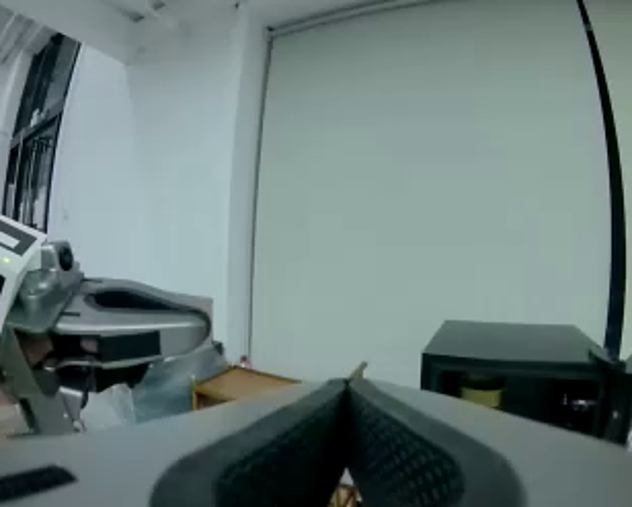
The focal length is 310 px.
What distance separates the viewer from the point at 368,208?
4.779ft

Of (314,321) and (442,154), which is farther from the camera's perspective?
(314,321)

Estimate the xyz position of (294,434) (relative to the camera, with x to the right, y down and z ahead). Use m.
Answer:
(-0.007, 0.051, 0.082)

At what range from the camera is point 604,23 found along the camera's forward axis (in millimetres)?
904

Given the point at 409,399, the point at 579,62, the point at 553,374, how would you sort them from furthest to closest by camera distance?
1. the point at 579,62
2. the point at 553,374
3. the point at 409,399

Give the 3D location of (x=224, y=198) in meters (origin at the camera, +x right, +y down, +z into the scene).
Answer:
(-0.481, -0.285, 1.591)

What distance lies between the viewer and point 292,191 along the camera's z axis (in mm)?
1634

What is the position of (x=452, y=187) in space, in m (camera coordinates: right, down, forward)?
(0.611, -0.293, 1.289)

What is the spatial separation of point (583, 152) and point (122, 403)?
2.206 m

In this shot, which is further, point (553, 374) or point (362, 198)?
point (362, 198)

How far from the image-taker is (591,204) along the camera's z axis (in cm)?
102.8

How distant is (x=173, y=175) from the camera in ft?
5.891

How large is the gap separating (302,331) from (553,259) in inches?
48.80

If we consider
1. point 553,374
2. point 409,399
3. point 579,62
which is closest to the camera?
point 409,399

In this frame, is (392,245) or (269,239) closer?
(392,245)

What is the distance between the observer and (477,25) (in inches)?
47.71

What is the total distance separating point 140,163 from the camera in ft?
6.469

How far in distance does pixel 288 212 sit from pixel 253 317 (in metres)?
0.614

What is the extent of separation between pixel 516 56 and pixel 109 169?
2790 millimetres

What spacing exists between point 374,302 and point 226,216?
0.860 m

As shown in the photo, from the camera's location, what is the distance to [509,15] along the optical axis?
1.135m

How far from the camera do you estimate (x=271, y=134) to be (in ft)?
5.590

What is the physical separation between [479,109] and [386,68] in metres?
0.527
